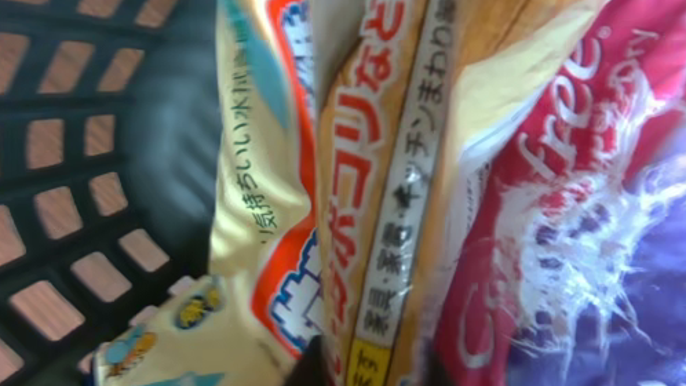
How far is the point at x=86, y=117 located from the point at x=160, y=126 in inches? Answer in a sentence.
The segment joining the point at x=86, y=117 and the point at x=160, y=126 has a length of 1.2 inches.
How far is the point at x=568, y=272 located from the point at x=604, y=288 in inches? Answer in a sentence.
The segment joining the point at x=568, y=272 and the point at x=604, y=288 has a length of 0.3 inches.
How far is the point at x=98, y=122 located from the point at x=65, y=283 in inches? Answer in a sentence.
The segment joining the point at x=98, y=122 and the point at x=65, y=283 has a length of 2.5 inches.
